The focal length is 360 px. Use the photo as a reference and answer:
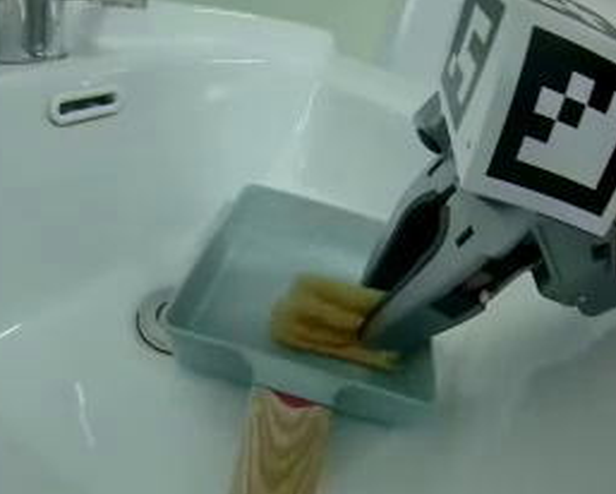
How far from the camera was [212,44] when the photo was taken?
38.4 cm

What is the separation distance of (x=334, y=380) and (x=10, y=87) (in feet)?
0.765

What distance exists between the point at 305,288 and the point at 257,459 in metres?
0.124

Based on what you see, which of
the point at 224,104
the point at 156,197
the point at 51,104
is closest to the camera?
the point at 51,104

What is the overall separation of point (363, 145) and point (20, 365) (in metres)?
0.396

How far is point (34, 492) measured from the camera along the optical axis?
4.20 inches

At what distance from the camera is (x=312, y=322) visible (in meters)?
0.228

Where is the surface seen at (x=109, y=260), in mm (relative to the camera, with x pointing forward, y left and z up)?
(240, 140, -3)

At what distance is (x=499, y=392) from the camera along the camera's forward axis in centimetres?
26.5

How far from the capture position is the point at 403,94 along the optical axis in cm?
51.0

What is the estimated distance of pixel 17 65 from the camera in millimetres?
189

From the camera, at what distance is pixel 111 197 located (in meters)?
0.235

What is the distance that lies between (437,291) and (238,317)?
0.440 ft

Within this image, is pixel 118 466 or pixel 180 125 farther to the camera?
pixel 180 125

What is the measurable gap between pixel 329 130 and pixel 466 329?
261 mm

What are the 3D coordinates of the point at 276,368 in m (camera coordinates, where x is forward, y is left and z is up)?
(0.178, 0.015, -0.061)

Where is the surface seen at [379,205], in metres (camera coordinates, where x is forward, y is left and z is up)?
(0.427, -0.080, 0.048)

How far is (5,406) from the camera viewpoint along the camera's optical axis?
5.31 inches

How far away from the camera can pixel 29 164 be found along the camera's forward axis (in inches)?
6.98

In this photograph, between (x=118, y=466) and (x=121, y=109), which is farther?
(x=121, y=109)

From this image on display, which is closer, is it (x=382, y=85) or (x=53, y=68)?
(x=53, y=68)

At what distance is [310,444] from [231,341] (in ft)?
0.356

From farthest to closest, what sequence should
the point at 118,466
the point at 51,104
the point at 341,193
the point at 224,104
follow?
the point at 341,193
the point at 224,104
the point at 51,104
the point at 118,466
